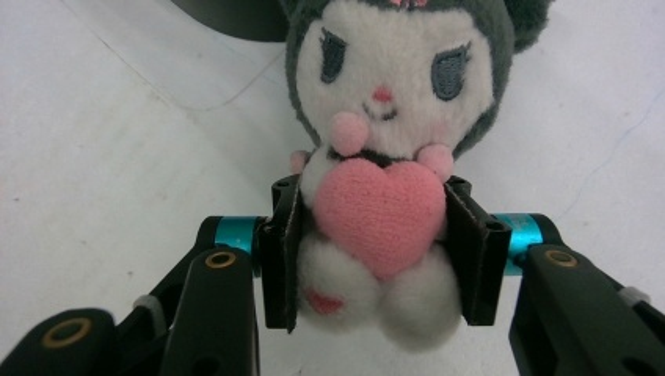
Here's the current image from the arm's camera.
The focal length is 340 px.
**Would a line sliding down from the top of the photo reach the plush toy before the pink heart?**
Yes

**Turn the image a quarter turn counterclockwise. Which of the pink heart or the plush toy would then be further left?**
The plush toy

